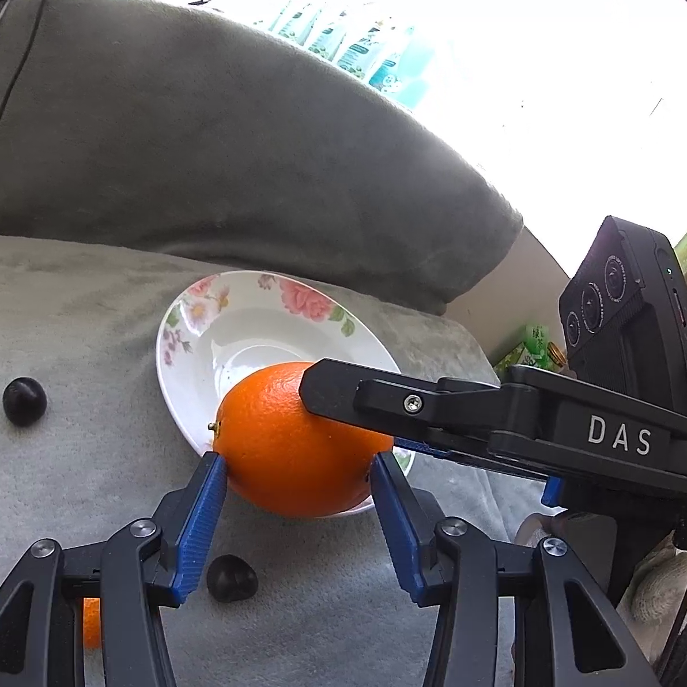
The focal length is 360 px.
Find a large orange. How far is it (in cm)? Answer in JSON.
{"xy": [292, 462], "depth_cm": 11.1}
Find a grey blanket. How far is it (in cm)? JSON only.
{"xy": [83, 316], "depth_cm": 19.2}
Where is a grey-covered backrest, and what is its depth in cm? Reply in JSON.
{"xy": [161, 127], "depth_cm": 19.6}
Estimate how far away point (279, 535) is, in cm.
17.4
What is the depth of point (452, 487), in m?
0.262
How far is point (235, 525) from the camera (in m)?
0.166
